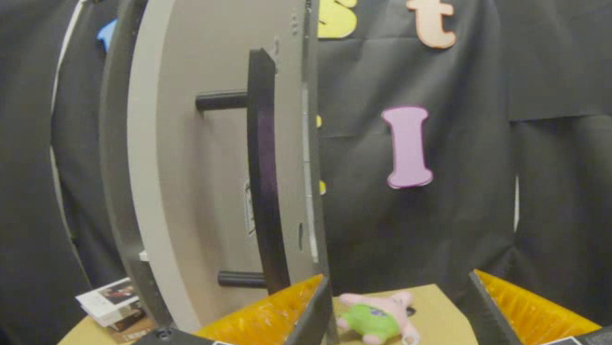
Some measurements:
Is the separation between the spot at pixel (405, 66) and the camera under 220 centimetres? yes
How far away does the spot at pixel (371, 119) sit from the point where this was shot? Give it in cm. 102.0 centimetres
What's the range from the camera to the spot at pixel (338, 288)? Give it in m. 1.126 metres
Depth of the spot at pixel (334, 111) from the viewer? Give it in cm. 103.4 centimetres
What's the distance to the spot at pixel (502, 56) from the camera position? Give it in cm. 90.3 centimetres
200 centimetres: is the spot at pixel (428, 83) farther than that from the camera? no
